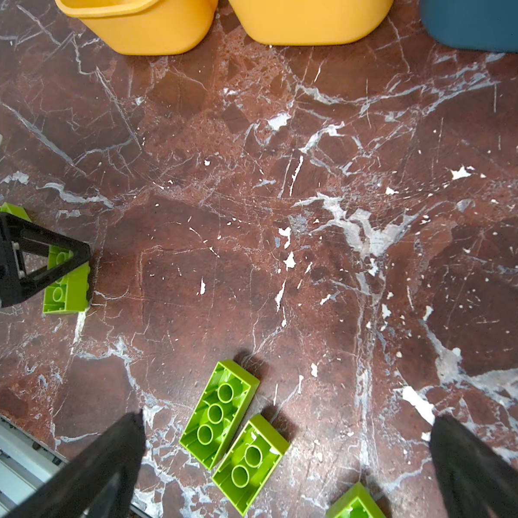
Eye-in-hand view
Asked which side of the small green brick near (x=358, y=495) the lime green lego near (x=260, y=446) is on, which answer would be a lie, right or left? Return JSON.
Answer: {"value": "right"}
If a cursor that belongs on the small green brick near (x=358, y=495) sat on the lime green lego near (x=260, y=446) instead, which way would it be off, left or right? Return JSON.
Answer: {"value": "left"}
